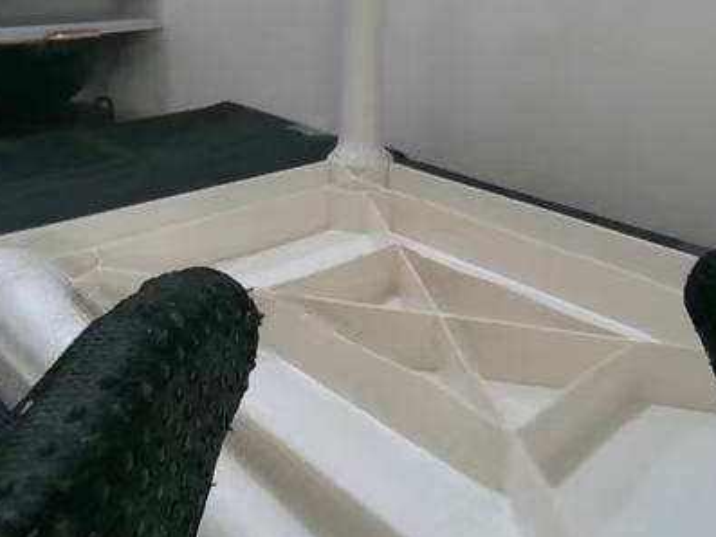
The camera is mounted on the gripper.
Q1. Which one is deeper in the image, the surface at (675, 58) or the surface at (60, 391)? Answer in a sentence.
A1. The surface at (675, 58) is deeper.

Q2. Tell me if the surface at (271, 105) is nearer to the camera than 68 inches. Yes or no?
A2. Yes

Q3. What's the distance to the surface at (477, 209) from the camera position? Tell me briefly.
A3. 20.4 inches or so.

